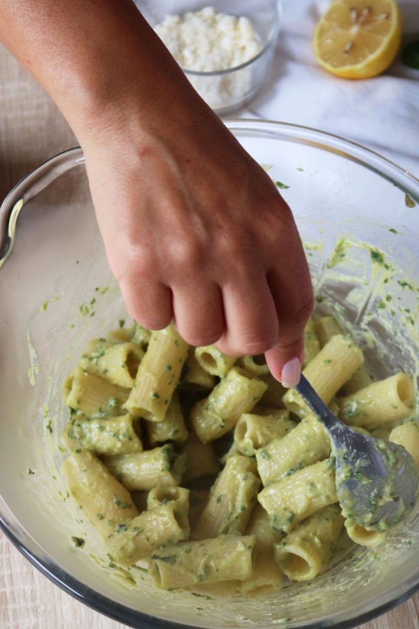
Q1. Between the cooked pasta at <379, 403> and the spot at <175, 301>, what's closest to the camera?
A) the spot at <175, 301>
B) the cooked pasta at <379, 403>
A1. A) the spot at <175, 301>

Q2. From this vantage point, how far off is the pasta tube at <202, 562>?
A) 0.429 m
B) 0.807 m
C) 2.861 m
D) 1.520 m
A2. A) 0.429 m

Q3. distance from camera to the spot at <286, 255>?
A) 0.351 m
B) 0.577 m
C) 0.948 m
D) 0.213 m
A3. A) 0.351 m

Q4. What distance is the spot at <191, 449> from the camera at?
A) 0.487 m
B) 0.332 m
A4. A) 0.487 m

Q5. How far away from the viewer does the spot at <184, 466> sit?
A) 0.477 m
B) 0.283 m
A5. A) 0.477 m

